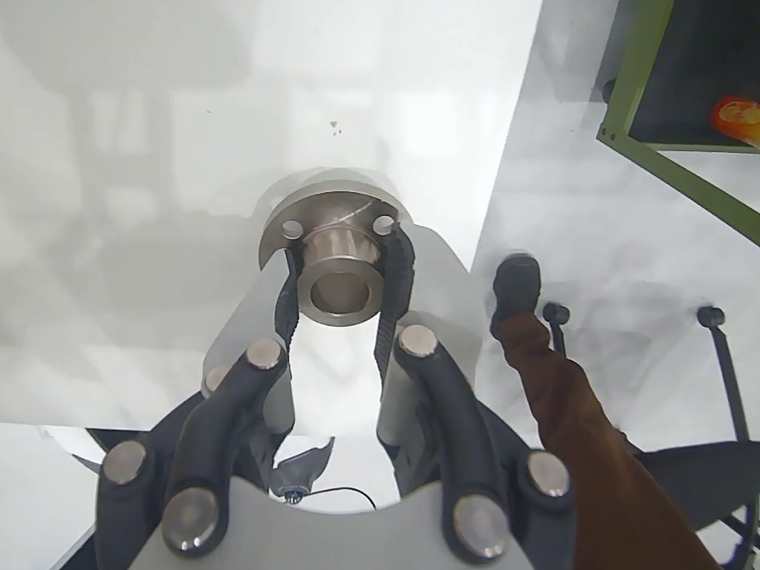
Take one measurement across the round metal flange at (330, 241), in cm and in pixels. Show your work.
Actual size ≈ 4.8 cm
Edges: (307, 315), (350, 181)
Size in the image = √((350 − 307)² + (315 − 181)²) = 141 px
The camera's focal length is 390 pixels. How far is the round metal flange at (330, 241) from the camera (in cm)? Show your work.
Depth = focal length × actual size / size in the image = 390 × 4.8 / 141 = 13.3 cm
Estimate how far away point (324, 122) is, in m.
0.122
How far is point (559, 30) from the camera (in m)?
0.624
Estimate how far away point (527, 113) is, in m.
0.708
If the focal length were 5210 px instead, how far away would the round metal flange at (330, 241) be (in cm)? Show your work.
Depth = focal length × actual size / size in the image = 5210 × 4.8 / 141 = 177.4 cm
